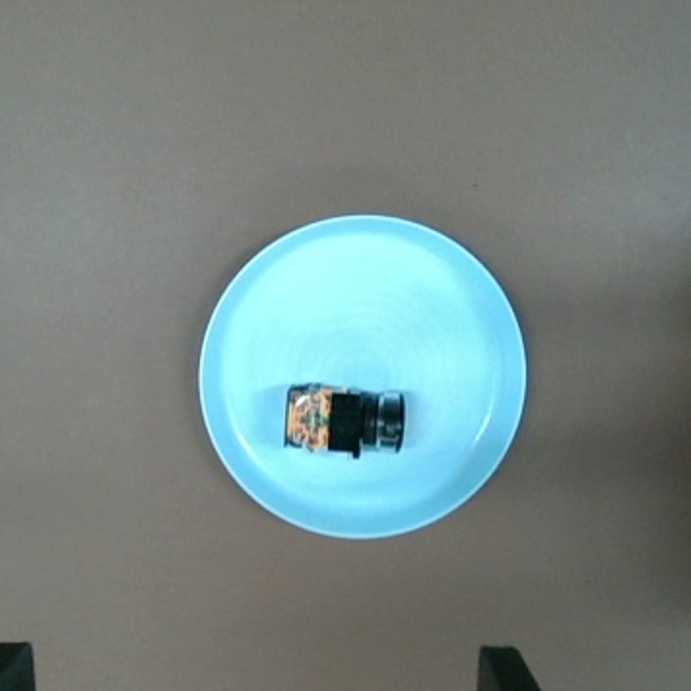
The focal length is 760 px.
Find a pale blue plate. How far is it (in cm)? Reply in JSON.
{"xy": [356, 301], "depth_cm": 43.6}
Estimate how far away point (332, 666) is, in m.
0.481
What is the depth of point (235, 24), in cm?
41.4
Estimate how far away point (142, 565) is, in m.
0.471
